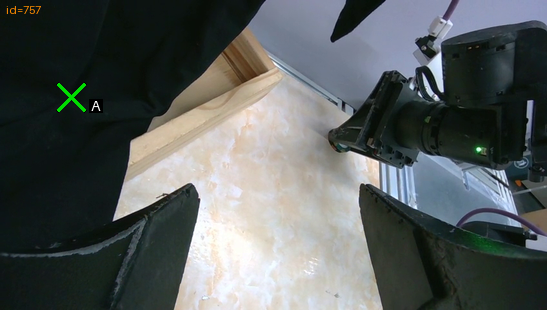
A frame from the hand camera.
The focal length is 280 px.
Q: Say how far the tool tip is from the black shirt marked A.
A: 159 mm
